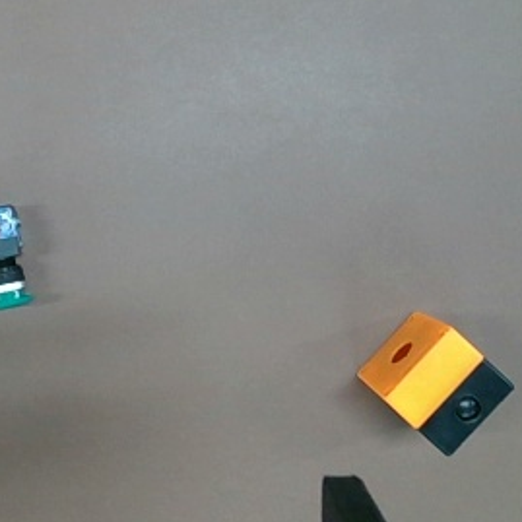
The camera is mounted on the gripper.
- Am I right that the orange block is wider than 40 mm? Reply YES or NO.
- YES
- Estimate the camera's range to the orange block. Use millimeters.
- Roughly 537 mm
